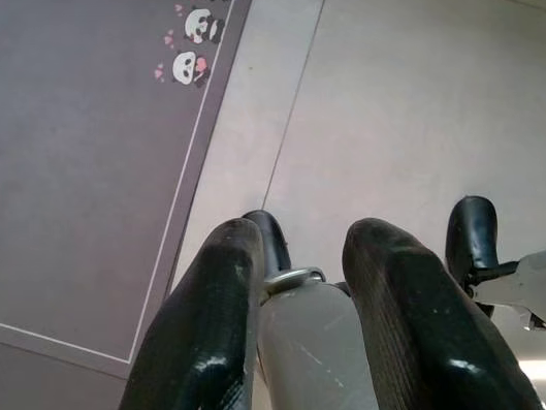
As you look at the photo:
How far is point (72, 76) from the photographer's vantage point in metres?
0.61

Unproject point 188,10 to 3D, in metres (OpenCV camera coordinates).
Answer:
(-0.124, -0.285, 0.615)

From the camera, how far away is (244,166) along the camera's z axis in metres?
0.64

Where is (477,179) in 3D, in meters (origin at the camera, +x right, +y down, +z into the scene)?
(0.317, -0.040, 0.647)

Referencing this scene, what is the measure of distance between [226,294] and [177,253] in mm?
591

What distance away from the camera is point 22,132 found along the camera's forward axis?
2.028ft

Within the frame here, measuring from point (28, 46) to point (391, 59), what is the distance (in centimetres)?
53.8

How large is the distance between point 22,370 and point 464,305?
74.2 centimetres

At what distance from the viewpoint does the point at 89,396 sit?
63.9 centimetres

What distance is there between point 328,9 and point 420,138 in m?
0.24

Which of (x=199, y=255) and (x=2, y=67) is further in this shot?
(x=2, y=67)

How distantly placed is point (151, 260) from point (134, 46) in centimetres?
31.6

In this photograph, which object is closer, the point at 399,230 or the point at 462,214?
the point at 399,230

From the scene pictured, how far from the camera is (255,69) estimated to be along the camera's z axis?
0.63 metres

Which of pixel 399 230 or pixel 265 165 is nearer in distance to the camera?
pixel 399 230

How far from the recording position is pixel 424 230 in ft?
2.13

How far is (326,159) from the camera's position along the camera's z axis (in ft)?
2.10

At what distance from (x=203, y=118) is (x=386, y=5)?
323 mm

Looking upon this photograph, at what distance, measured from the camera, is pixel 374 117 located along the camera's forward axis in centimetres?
63.8

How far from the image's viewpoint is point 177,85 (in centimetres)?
62.0

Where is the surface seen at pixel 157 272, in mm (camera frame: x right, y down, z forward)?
(-174, 101, 634)
